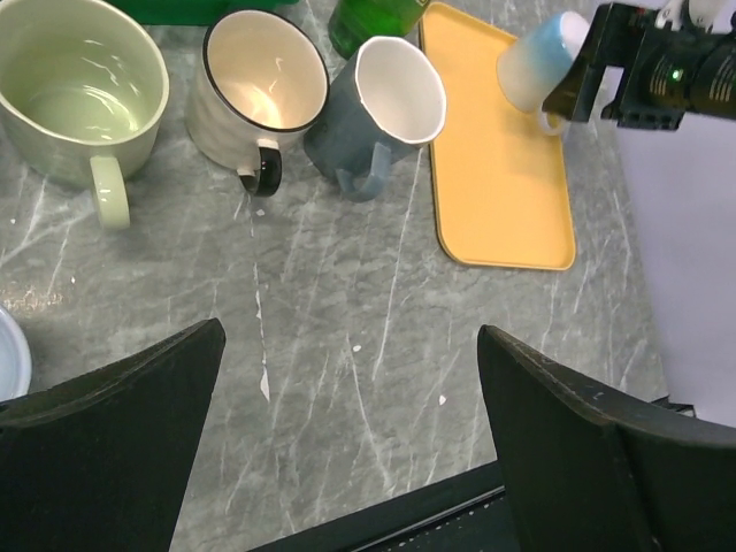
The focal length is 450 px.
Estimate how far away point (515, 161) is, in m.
0.55
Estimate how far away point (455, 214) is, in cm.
48.5
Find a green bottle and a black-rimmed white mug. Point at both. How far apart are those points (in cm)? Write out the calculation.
Green bottle: pixel (359, 20), depth ≈ 40.0 cm
Black-rimmed white mug: pixel (261, 79), depth ≈ 36.5 cm
Offset in the image plane ≈ 10.5 cm
Depth offset = 40.0 − 36.5 = 3.5 cm
Straight-line distance = √(offset in the image plane² + depth offset²) = √(10.5² + 3.5²) = 11.1 cm
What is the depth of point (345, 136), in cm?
33.5
